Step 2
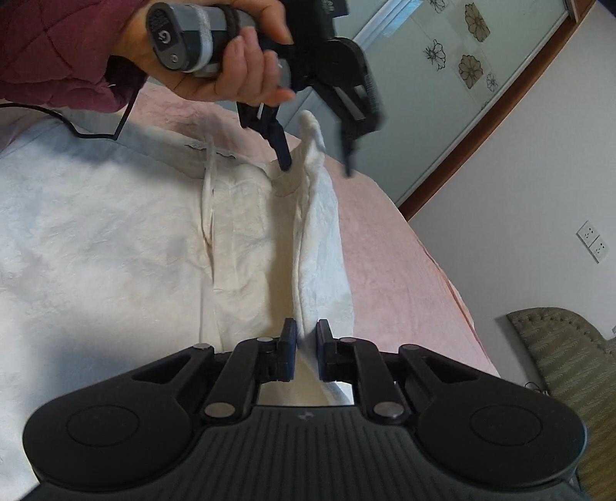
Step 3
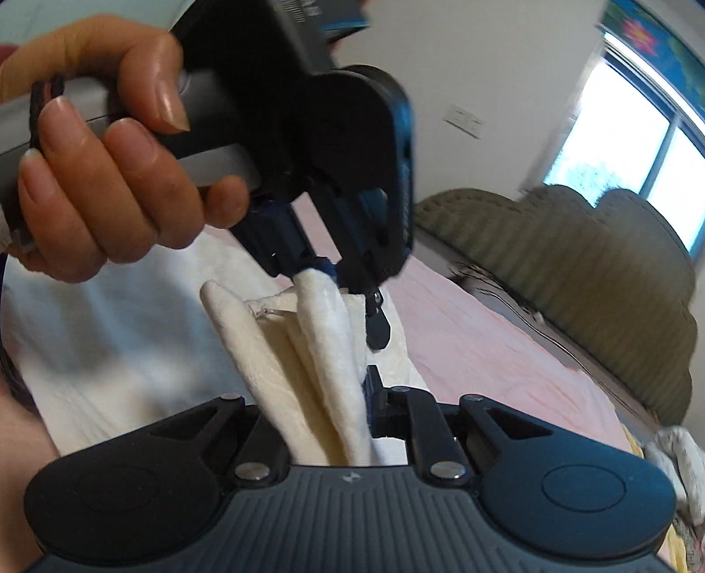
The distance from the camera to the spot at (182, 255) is 27.3 centimetres.
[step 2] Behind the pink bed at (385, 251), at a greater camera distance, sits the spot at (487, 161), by 75.8 centimetres.
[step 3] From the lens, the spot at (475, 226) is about 134.9 centimetres away.
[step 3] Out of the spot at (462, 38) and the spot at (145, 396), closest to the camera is the spot at (145, 396).
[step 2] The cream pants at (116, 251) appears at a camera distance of 16.1 centimetres.
